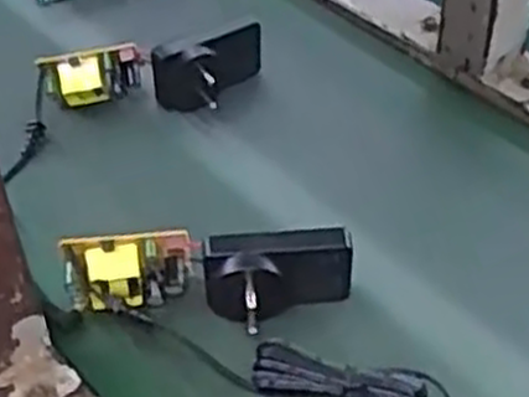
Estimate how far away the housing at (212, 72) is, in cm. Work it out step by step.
Edges: (154, 86), (261, 58)
True span: about 6.7 cm
Span in the image = sqrt((261 - 154)^2 + (86 - 58)^2) = 111 px
Focal length: about 950 px
Distance = focal length * true span / span in the image = 950 * 6.7 / 111 = 57.3 cm
